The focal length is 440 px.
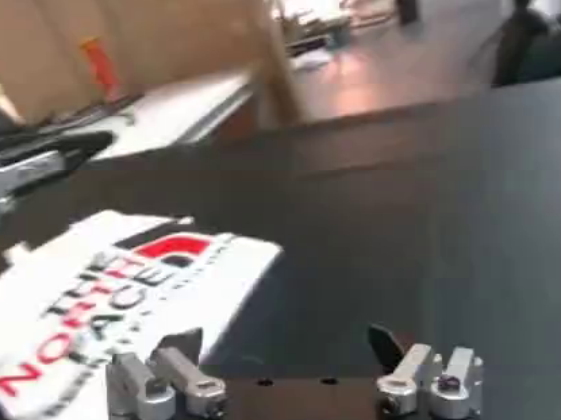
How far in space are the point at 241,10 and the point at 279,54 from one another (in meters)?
0.29

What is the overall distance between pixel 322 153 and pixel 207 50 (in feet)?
3.50

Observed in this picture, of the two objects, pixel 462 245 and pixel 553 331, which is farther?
pixel 462 245

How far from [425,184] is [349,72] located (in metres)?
3.88

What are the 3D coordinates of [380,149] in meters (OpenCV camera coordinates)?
(0.114, -0.069, 0.512)

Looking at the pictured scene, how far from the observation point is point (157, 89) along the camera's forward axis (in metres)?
1.57

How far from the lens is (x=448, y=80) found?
3.18 m

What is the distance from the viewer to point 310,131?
2.054 feet

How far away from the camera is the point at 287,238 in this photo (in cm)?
41.0

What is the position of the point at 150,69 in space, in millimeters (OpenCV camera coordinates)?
(-471, -507, 1602)

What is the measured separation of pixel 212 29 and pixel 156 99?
28.9 cm

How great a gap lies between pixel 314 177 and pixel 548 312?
290 mm

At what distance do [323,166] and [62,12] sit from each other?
1549 millimetres

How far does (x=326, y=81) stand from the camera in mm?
4041

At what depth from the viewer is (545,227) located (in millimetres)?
319

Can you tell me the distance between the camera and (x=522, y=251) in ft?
1.00

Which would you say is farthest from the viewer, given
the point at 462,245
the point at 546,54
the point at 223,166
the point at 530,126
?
the point at 546,54

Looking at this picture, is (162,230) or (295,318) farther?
(162,230)

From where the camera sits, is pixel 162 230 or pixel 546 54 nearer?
pixel 162 230

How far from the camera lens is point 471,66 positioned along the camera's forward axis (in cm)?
327.6

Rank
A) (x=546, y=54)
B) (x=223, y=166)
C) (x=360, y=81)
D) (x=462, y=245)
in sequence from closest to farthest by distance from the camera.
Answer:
(x=462, y=245) → (x=223, y=166) → (x=546, y=54) → (x=360, y=81)

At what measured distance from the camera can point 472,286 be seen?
11.45 inches

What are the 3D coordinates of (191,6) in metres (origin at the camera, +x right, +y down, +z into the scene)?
(-0.287, -0.651, 1.426)
